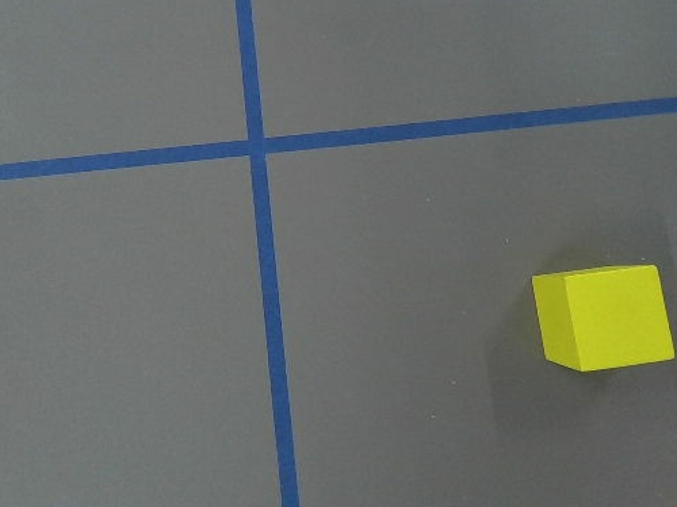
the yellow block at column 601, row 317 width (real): 7 centimeters
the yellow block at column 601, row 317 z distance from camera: 33 centimeters
